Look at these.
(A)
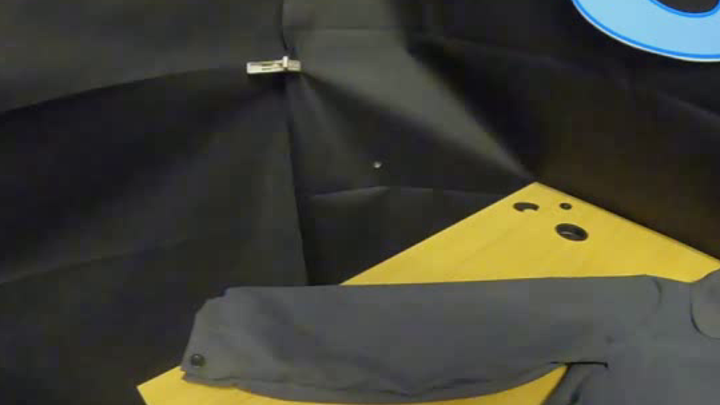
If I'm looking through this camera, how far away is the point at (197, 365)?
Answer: around 350 millimeters
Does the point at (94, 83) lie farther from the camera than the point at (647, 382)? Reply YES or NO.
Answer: YES
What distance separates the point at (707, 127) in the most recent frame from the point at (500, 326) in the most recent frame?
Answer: around 424 millimeters
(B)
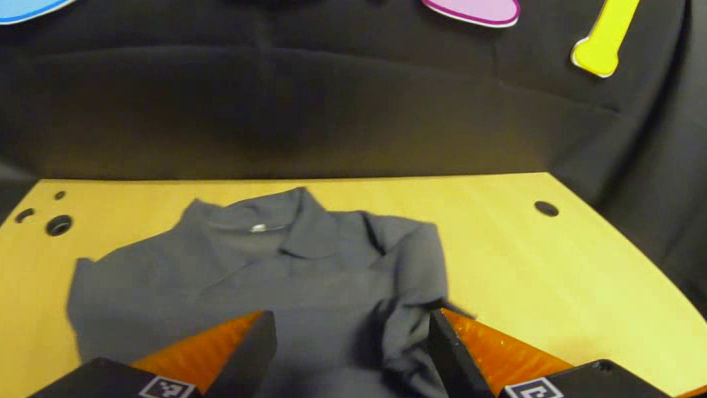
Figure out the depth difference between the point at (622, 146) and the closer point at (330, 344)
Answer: around 293 millimeters
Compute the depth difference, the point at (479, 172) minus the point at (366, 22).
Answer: around 253 millimeters
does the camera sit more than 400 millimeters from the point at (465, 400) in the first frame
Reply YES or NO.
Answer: NO
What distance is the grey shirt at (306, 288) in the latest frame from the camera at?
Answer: around 321 millimeters
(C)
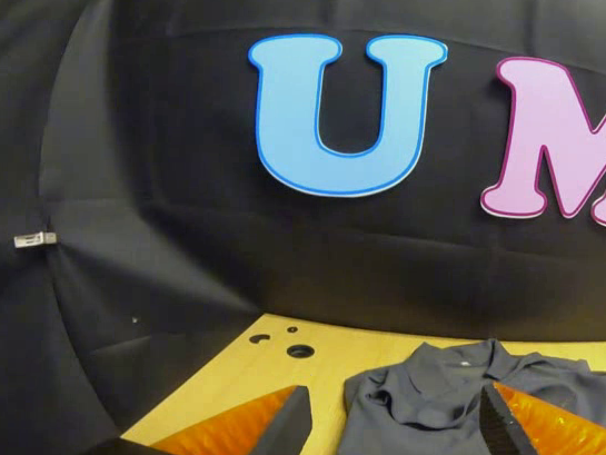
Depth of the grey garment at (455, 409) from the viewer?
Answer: around 414 millimeters
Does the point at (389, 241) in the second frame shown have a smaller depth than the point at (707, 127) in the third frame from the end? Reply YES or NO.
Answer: YES
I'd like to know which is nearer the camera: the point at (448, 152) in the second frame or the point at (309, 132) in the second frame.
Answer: the point at (309, 132) in the second frame
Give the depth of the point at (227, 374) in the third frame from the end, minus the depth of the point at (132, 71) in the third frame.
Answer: -329 millimeters
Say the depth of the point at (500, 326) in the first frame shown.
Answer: around 396 millimeters
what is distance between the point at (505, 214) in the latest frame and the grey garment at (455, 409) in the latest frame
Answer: around 366 millimeters
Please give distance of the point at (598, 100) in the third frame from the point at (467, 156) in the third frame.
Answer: around 261 millimeters
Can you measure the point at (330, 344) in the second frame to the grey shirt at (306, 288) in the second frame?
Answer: around 76 millimeters
